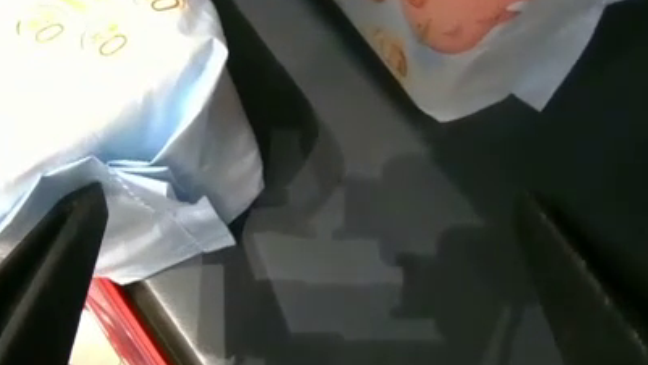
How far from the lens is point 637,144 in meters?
0.227

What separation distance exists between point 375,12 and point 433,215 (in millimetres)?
80

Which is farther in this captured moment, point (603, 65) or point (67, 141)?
point (603, 65)

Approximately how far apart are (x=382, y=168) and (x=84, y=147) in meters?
0.133

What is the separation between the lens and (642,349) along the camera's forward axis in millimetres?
81

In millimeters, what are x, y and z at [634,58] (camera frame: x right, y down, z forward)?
(125, -50, 234)

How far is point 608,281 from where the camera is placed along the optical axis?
0.308 ft

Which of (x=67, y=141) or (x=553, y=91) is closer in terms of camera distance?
(x=67, y=141)

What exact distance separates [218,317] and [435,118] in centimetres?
11.9

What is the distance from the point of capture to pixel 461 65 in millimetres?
179

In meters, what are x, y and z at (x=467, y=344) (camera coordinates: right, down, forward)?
(0.053, 0.060, 0.199)

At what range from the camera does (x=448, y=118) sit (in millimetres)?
223

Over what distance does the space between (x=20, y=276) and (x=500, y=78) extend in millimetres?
175

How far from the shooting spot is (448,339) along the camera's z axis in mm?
199

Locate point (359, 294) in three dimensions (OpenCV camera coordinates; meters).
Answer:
(0.013, 0.043, 0.201)

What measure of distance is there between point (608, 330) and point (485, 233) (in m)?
0.125

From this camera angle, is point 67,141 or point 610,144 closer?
point 67,141

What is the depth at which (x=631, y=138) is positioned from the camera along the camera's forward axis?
22.7cm

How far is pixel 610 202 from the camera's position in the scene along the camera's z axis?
0.724 feet

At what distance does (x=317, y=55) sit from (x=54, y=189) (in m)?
0.143

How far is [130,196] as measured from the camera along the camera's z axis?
4.86 inches
